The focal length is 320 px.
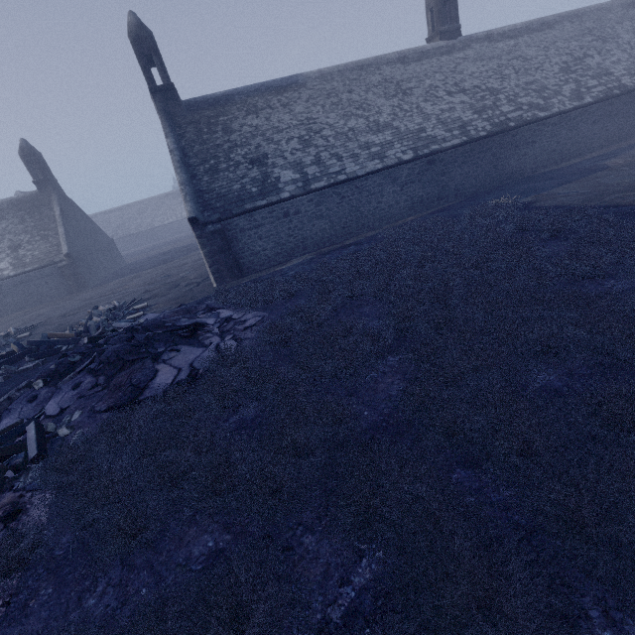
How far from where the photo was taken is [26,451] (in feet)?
21.3

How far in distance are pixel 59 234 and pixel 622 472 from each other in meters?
36.2

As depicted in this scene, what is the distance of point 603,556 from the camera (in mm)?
2467

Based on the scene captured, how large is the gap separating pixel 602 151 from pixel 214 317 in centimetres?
2504

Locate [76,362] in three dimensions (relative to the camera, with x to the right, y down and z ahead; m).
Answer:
(-6.67, 1.25, 8.80)

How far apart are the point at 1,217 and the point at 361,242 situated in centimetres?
3318

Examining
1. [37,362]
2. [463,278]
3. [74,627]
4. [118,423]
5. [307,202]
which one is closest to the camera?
[74,627]

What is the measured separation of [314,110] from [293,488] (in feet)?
64.2

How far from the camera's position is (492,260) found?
8039 mm

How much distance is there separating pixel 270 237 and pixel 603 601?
15.1m

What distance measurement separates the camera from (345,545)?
9.77 ft

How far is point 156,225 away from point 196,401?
73.6 meters

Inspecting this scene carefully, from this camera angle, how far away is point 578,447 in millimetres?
3170

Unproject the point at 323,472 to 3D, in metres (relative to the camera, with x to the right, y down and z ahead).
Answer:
(0.08, 1.84, 3.76)

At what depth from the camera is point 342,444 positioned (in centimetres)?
444

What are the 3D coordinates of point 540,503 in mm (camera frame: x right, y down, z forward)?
(1981, 1655, 2824)

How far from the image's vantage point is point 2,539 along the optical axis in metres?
4.06

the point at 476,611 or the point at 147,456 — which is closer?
the point at 476,611

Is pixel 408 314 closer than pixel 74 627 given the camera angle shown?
No

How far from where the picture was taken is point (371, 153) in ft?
54.0

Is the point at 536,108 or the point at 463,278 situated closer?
the point at 463,278

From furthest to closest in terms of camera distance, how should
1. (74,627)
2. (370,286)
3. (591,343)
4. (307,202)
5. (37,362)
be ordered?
(307,202) > (37,362) > (370,286) > (591,343) > (74,627)

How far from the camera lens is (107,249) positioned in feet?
118
